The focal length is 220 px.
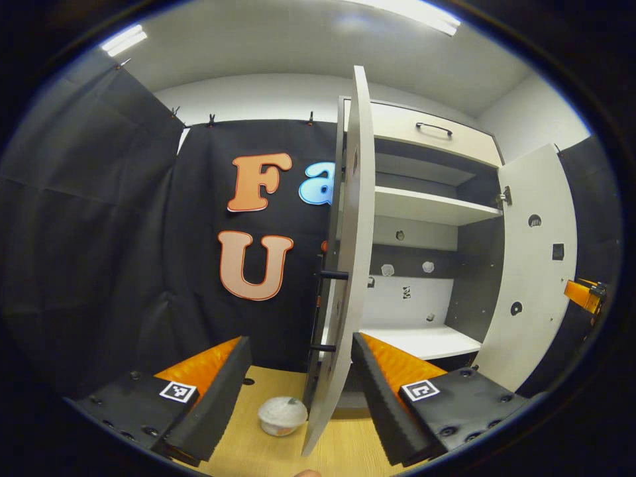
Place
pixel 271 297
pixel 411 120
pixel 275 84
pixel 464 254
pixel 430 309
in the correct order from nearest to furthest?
pixel 411 120 < pixel 464 254 < pixel 430 309 < pixel 271 297 < pixel 275 84

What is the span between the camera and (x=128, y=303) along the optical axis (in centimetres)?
55.8

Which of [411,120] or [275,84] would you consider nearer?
[411,120]

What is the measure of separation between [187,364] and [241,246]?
0.69 meters

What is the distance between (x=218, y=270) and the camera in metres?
0.74

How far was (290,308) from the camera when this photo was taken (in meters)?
0.71

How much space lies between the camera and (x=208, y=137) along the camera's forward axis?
29.28 inches

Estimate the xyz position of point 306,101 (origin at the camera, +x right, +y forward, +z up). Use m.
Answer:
(-0.039, 0.887, 0.807)

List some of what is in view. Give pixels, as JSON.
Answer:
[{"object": "wooden floor", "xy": [273, 450]}, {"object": "shoe cabinet", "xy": [432, 205]}]

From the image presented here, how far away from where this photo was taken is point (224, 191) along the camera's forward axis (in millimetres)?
731

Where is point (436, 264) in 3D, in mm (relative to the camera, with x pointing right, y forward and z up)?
(381, 597, -92)

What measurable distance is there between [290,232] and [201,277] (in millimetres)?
414

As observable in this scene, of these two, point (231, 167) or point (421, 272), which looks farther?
point (231, 167)

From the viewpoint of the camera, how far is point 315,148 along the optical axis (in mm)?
757

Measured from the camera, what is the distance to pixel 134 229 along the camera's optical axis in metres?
0.61

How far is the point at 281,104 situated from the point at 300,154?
0.46 metres

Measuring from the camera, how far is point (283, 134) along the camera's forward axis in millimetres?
758

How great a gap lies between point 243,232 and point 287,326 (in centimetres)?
42.3
